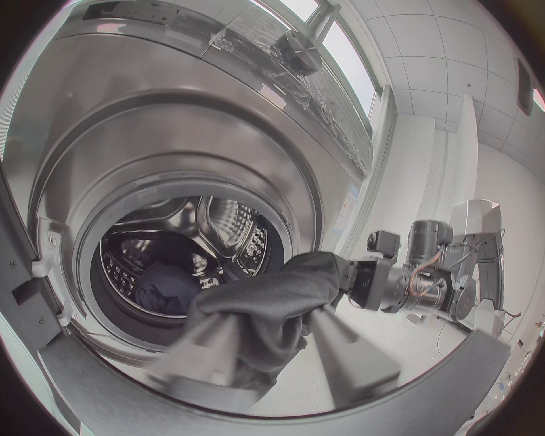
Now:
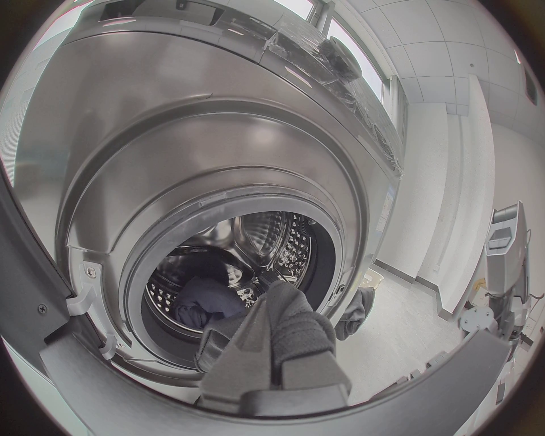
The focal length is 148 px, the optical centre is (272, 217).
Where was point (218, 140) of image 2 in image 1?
[159, 129]
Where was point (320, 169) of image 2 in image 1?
[264, 160]
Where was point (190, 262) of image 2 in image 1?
[154, 248]
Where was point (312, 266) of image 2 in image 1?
[266, 260]
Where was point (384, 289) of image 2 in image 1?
hidden
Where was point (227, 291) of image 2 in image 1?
[187, 278]
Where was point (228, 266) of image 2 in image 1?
[194, 255]
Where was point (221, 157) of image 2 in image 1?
[161, 144]
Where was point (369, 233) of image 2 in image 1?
[325, 230]
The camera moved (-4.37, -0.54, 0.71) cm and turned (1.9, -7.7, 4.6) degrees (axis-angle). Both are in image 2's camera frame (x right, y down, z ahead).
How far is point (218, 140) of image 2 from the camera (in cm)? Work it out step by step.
In image 1: (159, 129)
Lens distortion: too large to triangulate
Depth ~ 9.6 cm
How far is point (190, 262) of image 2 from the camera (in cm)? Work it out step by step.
In image 1: (154, 248)
Lens distortion: too large to triangulate
Depth ~ 40.2 cm
